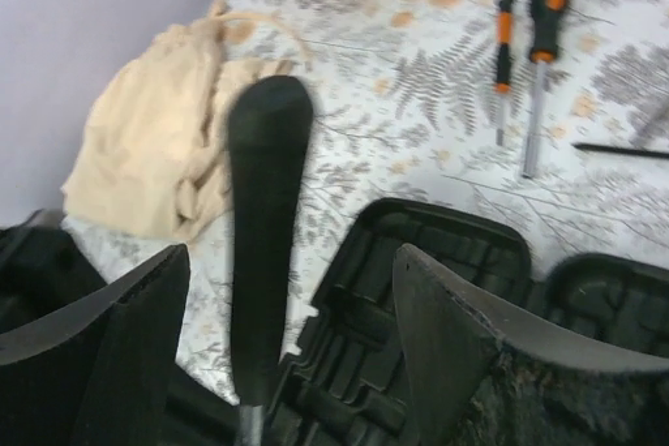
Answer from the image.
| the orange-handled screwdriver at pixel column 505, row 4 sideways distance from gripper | 18.7 cm to the right |
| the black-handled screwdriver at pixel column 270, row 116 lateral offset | 0.3 cm to the left |
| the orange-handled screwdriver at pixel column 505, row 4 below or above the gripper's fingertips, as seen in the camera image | above |
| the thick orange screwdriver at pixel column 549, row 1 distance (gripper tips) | 37.1 cm |
